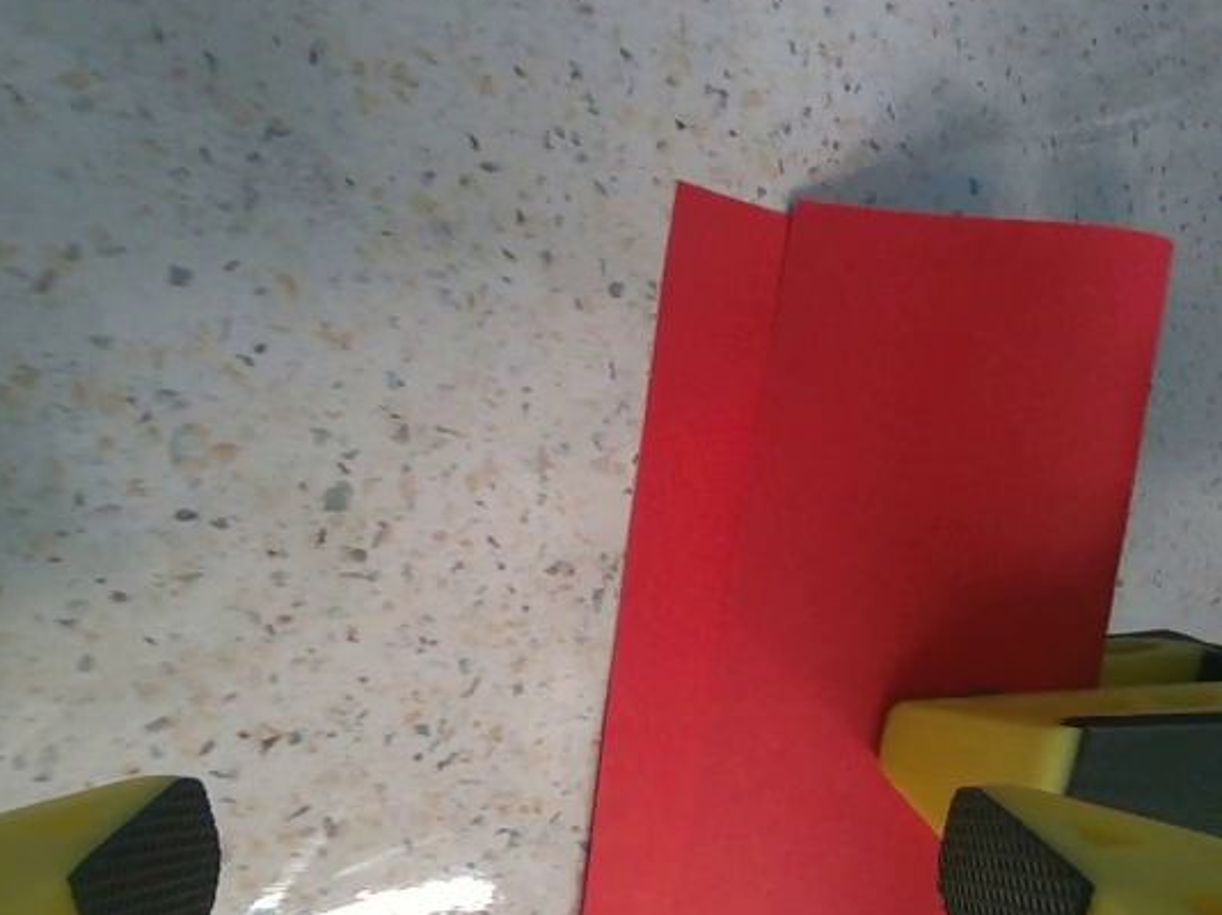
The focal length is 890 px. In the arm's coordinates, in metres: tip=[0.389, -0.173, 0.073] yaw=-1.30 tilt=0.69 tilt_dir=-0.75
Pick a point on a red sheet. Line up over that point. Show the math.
Red sheet: at (889, 449)
Spot straight below the gripper: (358, 664)
Gap right in the image ≈ 0.106 m
Gap up in the image ≈ 0.031 m
Image right, in the arm's axes = (cos(yaw), sin(yaw)) = (cos(-1.30), sin(-1.30)) = (0.267, -0.964)
Image up, in the arm's axes = (-sin(yaw), cos(yaw)) = (0.964, 0.267)
Move = gap right × image right + gap up × image up = 0.106 × (0.267, -0.964) + 0.031 × (0.964, 0.267) = (0.058, -0.094) m
Goal = tip + move = (0.389, -0.173) + (0.058, -0.094) = (0.447, -0.267) m
Length of the move = √(0.058² + (-0.094)²) = 0.110 m
Lined up before the move (within 0.02 m)? 0.110 ≥ 0.02, so no
